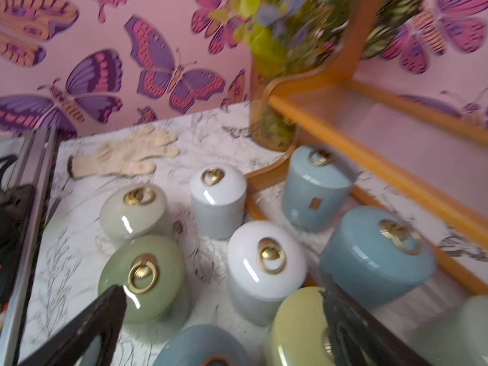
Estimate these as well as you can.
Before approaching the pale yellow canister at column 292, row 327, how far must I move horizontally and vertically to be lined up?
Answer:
Right: 49 mm, down: 64 mm
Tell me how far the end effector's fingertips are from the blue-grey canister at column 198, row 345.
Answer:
72 mm
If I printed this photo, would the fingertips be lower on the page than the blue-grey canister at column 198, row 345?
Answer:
No
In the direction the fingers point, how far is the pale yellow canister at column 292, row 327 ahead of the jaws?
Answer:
25 mm
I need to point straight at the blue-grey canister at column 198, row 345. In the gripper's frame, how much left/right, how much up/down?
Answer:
Left: 17 mm, down: 68 mm
